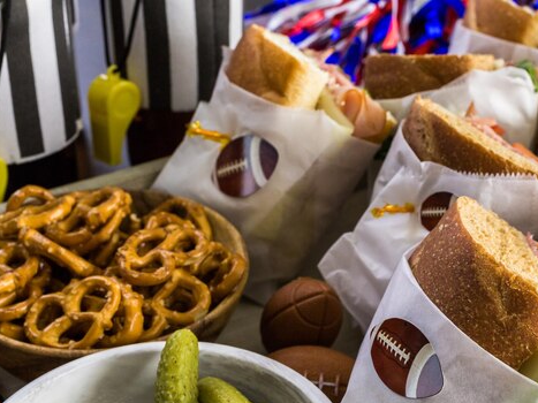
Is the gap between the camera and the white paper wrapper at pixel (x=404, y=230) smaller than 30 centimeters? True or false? False
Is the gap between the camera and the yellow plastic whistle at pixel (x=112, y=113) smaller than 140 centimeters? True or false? True
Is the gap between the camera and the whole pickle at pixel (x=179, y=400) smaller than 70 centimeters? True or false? True
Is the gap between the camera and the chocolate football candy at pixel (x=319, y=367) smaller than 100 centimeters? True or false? True
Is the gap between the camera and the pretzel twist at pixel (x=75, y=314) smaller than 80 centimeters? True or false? True
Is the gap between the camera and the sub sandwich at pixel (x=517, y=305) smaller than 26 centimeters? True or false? False
